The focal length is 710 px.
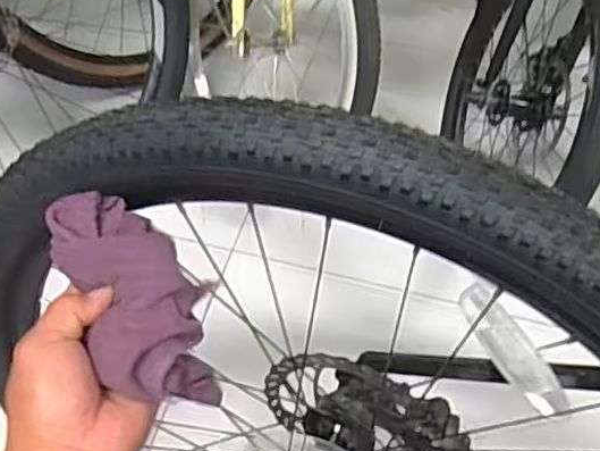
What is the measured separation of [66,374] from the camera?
40.8 cm

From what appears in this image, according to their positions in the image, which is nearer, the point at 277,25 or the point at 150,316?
the point at 150,316

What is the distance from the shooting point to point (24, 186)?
48.7cm

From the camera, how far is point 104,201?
45.8 cm

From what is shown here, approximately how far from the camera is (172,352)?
43.4cm

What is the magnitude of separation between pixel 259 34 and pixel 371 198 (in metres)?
0.846

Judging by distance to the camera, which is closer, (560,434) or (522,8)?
(560,434)

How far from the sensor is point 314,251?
117.7cm

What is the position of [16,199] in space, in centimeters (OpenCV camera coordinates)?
(-19.7, -1.8, 50.1)

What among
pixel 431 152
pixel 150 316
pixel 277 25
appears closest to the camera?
pixel 431 152

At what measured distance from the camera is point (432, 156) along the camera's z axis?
0.364m

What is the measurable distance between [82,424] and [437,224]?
0.737 feet

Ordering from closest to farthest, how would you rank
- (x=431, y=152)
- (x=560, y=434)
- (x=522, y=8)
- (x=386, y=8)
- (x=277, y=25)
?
(x=431, y=152) < (x=560, y=434) < (x=522, y=8) < (x=277, y=25) < (x=386, y=8)

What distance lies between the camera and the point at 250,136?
0.386 meters

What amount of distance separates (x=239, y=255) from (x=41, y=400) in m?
0.779

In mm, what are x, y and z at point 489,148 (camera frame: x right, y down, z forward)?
(280, -114, 1042)

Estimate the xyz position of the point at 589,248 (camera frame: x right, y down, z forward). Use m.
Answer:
(0.147, 0.011, 0.357)

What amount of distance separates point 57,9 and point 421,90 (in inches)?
27.17

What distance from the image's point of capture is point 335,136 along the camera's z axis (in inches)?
14.74

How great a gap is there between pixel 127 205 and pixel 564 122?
2.279 ft

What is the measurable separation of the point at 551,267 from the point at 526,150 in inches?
28.01

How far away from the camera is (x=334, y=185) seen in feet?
1.237

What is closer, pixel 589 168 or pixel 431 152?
pixel 431 152
